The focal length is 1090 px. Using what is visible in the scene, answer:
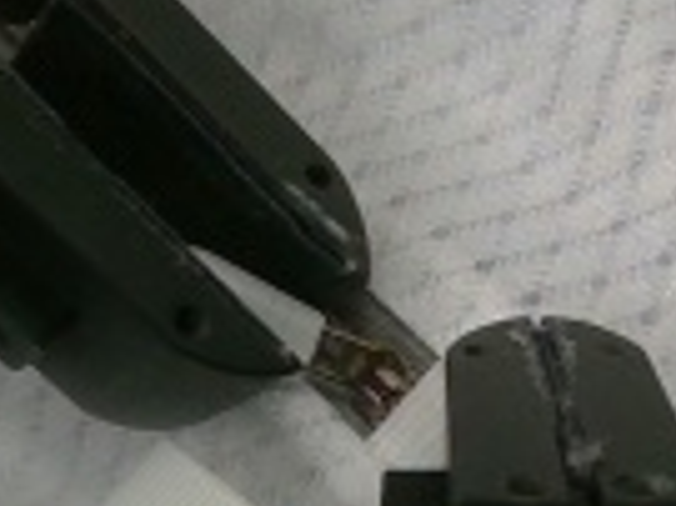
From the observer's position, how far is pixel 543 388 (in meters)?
0.087

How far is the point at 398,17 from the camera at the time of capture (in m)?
0.145

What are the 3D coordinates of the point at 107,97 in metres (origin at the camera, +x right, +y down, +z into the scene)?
(-0.023, -0.016, 0.119)

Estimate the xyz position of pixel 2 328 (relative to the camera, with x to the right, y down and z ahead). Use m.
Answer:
(-0.030, 0.007, 0.105)

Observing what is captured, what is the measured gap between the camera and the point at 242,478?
4.74 inches

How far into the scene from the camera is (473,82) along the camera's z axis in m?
0.137

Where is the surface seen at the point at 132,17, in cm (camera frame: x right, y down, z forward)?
(-2.0, -2.3, 11.7)

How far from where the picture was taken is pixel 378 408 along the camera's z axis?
11.3 centimetres

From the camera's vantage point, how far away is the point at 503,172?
0.426 ft

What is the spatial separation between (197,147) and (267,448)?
0.033m

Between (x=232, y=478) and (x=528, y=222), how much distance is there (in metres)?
0.044

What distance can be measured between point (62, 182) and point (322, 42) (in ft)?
0.185

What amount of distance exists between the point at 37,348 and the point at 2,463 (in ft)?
0.118

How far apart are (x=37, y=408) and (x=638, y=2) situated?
8.8 cm

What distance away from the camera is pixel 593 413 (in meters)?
0.082

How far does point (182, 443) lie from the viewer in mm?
125

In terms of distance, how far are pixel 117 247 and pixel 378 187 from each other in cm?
4.2

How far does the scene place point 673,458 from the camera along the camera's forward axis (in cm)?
7.4
